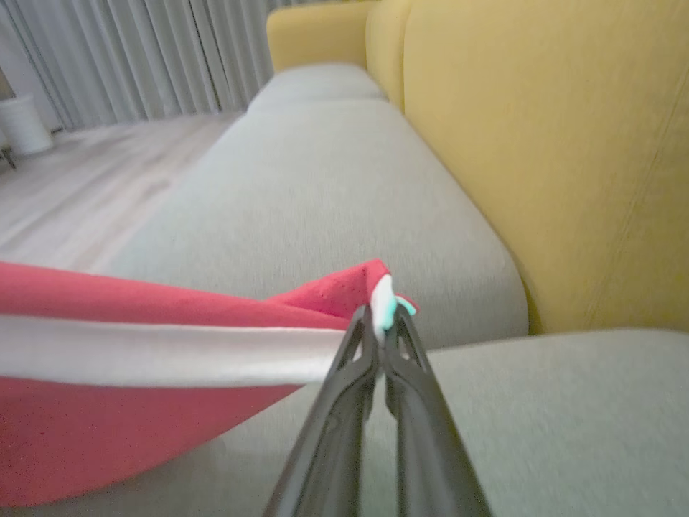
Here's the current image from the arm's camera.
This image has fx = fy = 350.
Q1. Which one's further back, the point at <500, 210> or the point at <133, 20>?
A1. The point at <133, 20>

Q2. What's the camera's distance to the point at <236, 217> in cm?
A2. 52.6 centimeters

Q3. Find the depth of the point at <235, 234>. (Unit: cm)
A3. 49.1 centimeters

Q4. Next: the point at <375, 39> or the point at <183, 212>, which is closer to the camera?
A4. The point at <183, 212>

